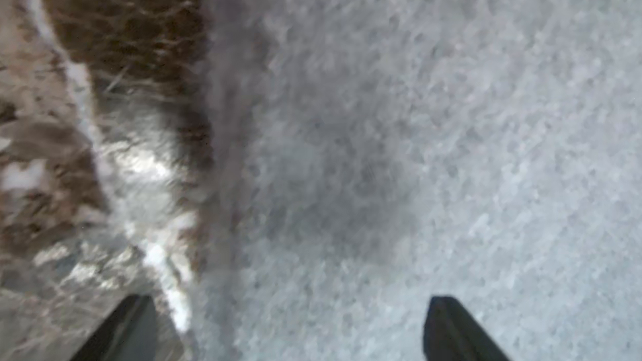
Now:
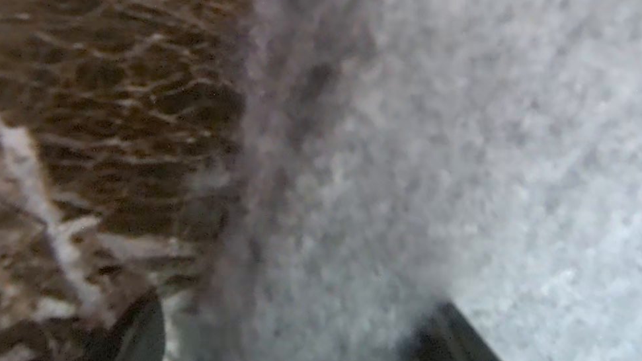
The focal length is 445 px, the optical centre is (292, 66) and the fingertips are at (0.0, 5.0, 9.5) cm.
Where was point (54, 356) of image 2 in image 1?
[85, 255]
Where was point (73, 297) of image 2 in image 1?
[104, 207]
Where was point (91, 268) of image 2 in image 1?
[120, 184]
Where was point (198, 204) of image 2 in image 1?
[202, 138]
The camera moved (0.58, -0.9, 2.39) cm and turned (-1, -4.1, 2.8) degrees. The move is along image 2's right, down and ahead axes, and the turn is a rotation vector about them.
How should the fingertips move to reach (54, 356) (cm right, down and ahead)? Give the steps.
In image 1: (85, 255)
Lens distortion: small
Corrected for the turn = (85, 255) rotated by (1, 4.1, -2.8) degrees = (133, 249)
Disparity in y = 249 - 356 = -107 px
Pixels from centre = 249 - 66 = 183 px
Depth = (focal length × move down - pixels from centre × move ahead) / disparity = (445 × (-0.9) - 183 × 2.39) / (-107) = (-400.5 - 437.37) / (-107) = -837.87 / (-107) = 7.8 cm
Right of the camera ≈ -4.2 cm
Down from the camera ≈ 4.8 cm
Offset = (right, down, depth) - fingertips = (-4.2, 4.8, 7.8) - (0.0, 5.0, 9.5) = (-4.2, -0.2, -1.7) cm
Is that point where the fingertips would close? maybe
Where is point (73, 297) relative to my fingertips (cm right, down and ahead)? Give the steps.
In image 1: (104, 207)
Lens distortion: small
Corrected for the turn = (104, 207) rotated by (1, 4.1, -2.8) degrees = (148, 203)
Disparity in y = 203 - 297 = -94 px
Pixels from centre = 203 - 66 = 137 px
Depth = (focal length × move down - pixels from centre × move ahead) / disparity = (445 × (-0.9) - 137 × 2.39) / (-94) = (-400.5 - 327.43) / (-94) = -727.93 / (-94) = 7.7 cm
Right of the camera ≈ -3.8 cm
Down from the camera ≈ 3.8 cm
Offset = (right, down, depth) - fingertips = (-3.8, 3.8, 7.7) - (0.0, 5.0, 9.5) = (-3.8, -1.2, -1.8) cm
Is that point where the fingertips would close? no
